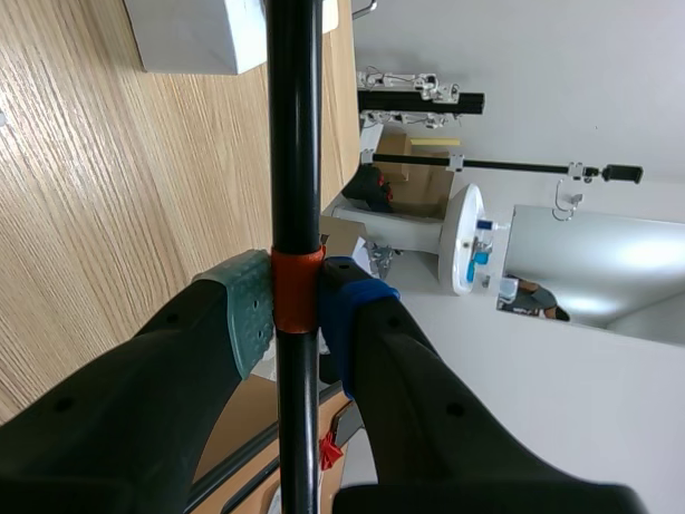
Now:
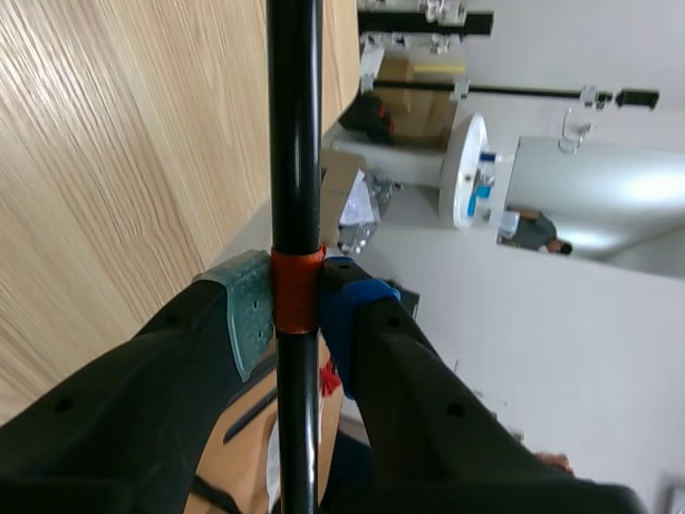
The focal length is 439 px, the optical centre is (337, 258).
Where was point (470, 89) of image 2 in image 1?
[464, 163]
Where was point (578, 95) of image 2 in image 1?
[566, 170]
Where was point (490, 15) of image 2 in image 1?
[481, 95]
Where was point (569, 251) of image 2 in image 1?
[568, 318]
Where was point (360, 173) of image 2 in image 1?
[361, 240]
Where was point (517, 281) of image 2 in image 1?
[518, 348]
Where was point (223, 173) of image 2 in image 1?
[231, 246]
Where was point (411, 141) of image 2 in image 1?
[409, 209]
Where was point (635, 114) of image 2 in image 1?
[623, 185]
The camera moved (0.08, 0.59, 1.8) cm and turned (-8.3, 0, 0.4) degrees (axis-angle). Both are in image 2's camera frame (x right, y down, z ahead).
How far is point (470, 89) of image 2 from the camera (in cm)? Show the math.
In image 1: (464, 163)
Lens distortion: small
Without the rotation = (464, 163) rotated by (8.3, 0, -0.4) degrees = (469, 93)
Parallax in y = 93 − 89 = 4 px, too small to triangulate
Depth ≈ 107.0 cm
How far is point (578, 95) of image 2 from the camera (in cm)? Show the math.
In image 1: (566, 170)
Lens distortion: small
Without the rotation = (566, 170) rotated by (8.3, 0, -0.4) degrees = (575, 100)
Parallax in y = 100 − 95 = 5 px, too small to triangulate
Depth ≈ 99.3 cm
